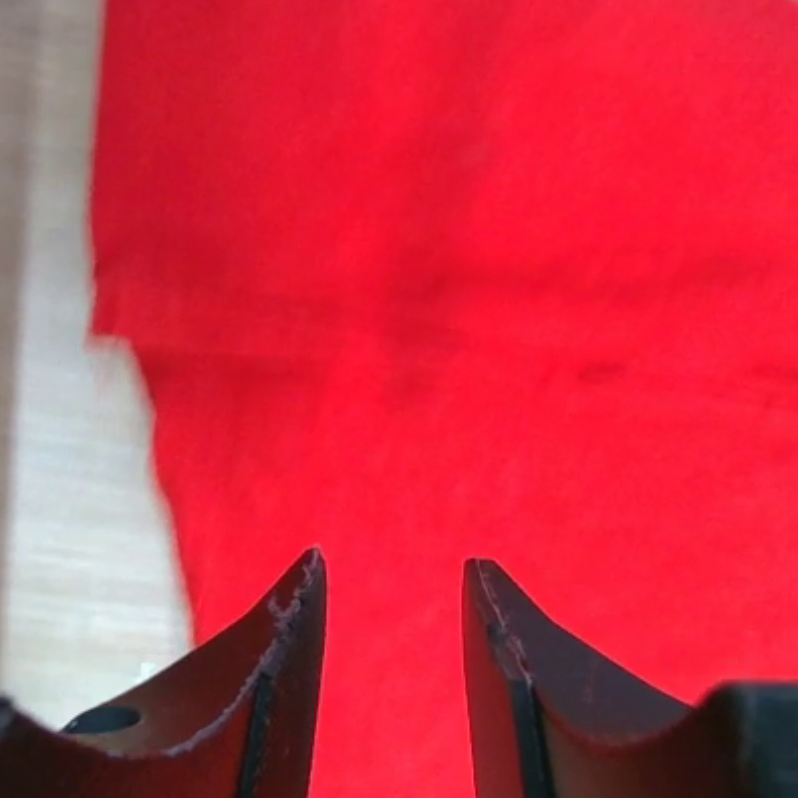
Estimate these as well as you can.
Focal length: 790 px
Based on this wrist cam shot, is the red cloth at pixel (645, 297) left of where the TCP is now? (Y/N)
N
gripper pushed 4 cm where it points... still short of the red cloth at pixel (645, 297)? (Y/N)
Y
